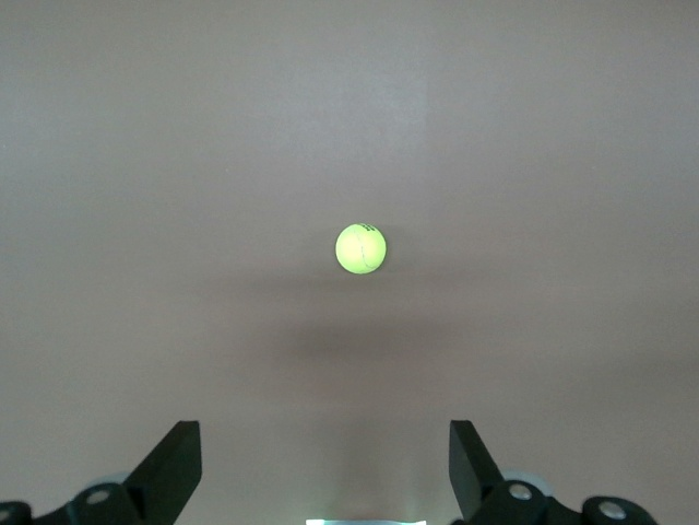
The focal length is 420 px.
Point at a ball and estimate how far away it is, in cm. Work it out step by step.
Pixel: (360, 247)
Edge pixels: (334, 248), (387, 248)
Apparent size = 387 - 334 = 53 px
True size: about 6.8 cm
Distance from the camera = focal length * true size / apparent size = 420 * 6.8 / 53 = 53.9 cm
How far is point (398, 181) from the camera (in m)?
0.568
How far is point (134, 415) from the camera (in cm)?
65.3
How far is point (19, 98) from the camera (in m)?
0.558
